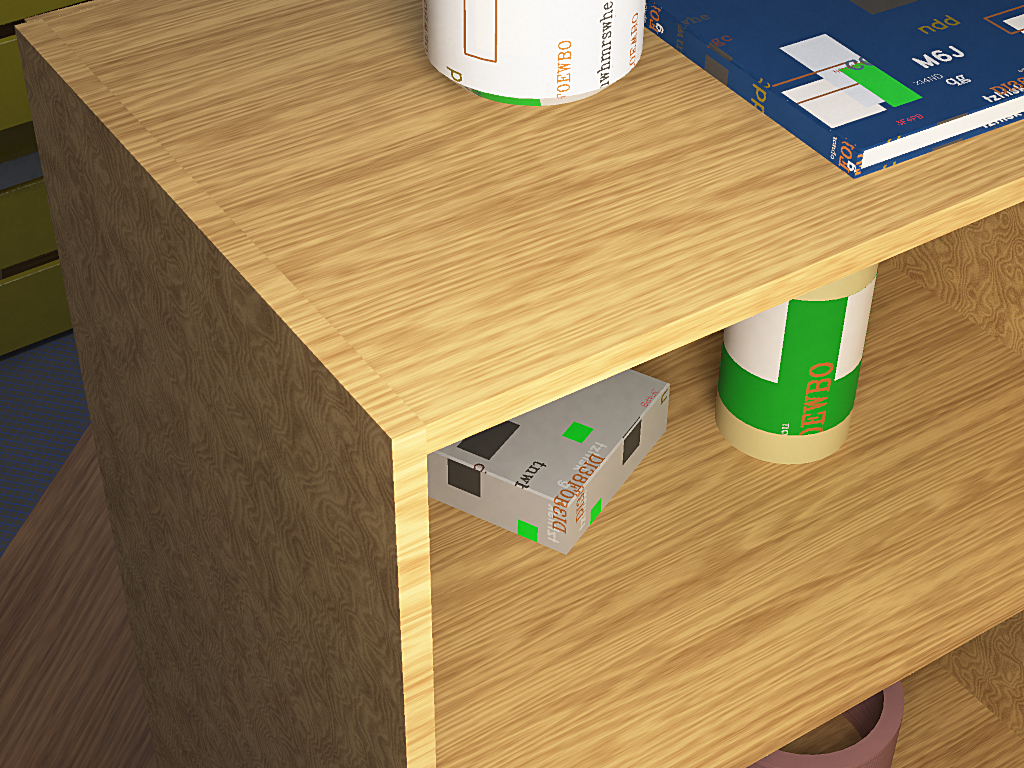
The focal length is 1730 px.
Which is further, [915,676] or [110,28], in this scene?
[915,676]

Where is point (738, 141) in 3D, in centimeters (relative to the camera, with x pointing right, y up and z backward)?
(6.4, 6.8, -48.6)

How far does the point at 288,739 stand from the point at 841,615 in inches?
7.89

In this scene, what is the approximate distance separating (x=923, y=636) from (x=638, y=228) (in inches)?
9.07

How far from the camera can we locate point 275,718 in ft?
1.839

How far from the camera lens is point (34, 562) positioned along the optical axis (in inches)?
46.96

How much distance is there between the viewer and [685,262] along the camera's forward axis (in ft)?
1.447

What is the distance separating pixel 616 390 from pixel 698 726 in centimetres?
14.8

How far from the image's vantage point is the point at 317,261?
440 millimetres

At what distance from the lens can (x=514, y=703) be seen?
0.583 meters

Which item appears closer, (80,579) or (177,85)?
(177,85)

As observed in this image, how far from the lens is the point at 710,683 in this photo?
59.0 centimetres

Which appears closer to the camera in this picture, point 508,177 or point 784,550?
point 508,177

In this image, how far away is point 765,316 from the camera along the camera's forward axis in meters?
0.637

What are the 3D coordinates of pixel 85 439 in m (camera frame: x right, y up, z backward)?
(-0.318, -0.041, -1.292)

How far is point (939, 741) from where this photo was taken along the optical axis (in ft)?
2.691

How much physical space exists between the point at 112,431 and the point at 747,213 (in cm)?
26.3
